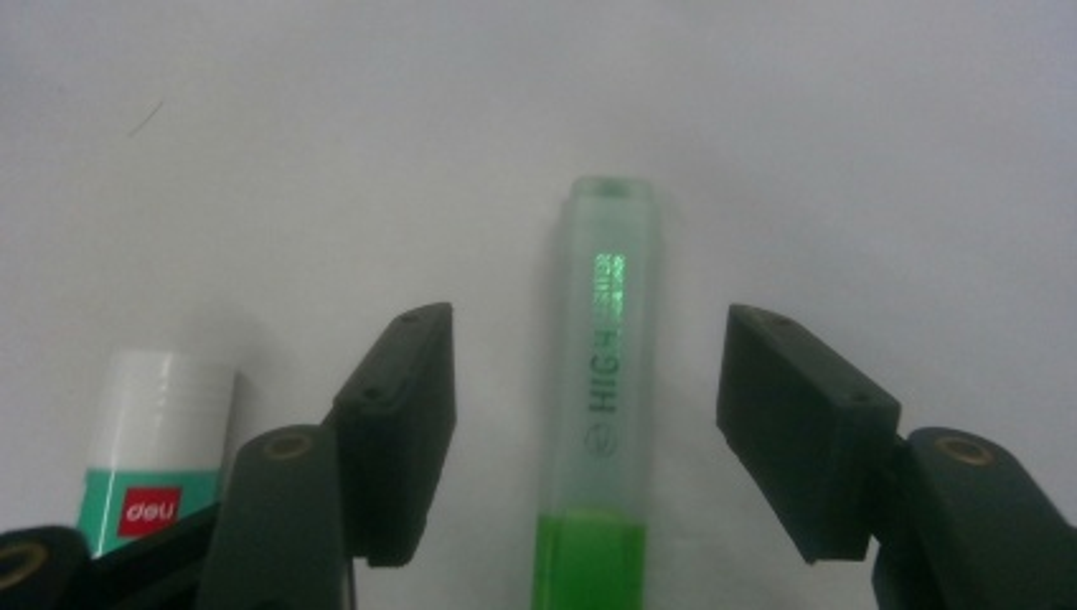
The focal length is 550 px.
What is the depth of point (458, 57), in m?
0.163
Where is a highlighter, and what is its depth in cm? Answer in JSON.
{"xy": [593, 524], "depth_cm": 11.6}
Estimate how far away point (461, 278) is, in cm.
14.7
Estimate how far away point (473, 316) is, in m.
0.145
